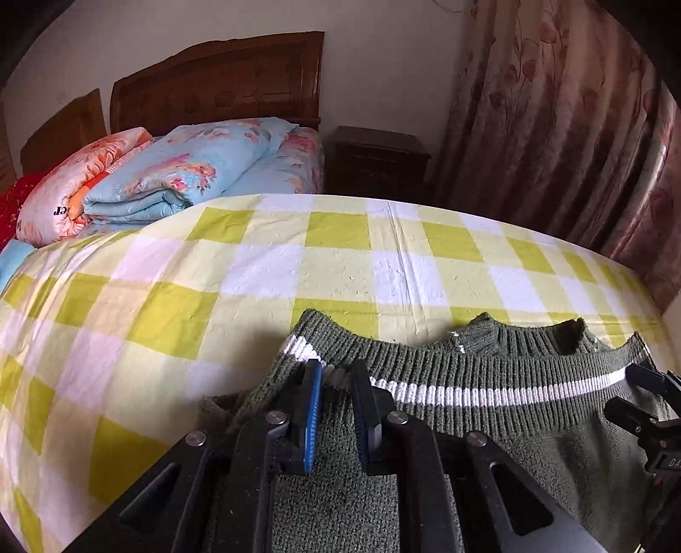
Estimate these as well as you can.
Estimate the camera's range to the green sweater at pixel [489, 408]. Give it in centimetres. 11.6 centimetres
Give me the range from the camera to the point at [488, 283]. Give it in centimetres. 20.3 centimetres
How much more distant than the point at [118, 332] is the yellow checked cloth at pixel [340, 264] in centimetres? 6.9 centimetres
Ranking the point at [388, 141] and the point at [113, 267] by distance from the camera, which comes out farther? The point at [388, 141]
